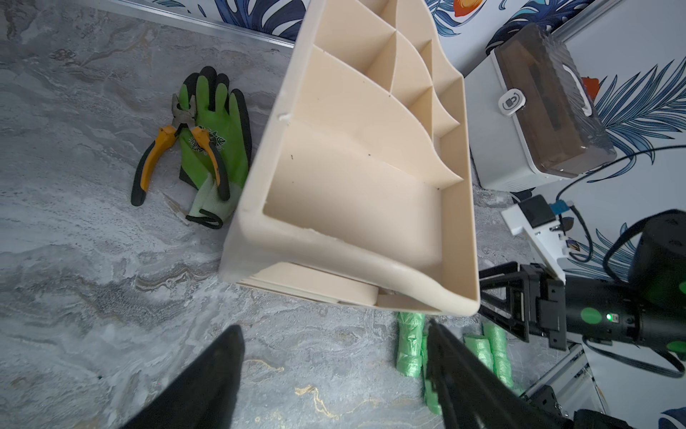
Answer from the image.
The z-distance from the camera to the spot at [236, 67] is 418 millimeters.
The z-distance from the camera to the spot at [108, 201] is 288 millimeters.
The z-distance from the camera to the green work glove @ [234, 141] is 364 millimeters.
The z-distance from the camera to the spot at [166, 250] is 298 millimeters.
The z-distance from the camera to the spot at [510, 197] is 692 millimeters.
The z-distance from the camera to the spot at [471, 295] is 157 millimeters.
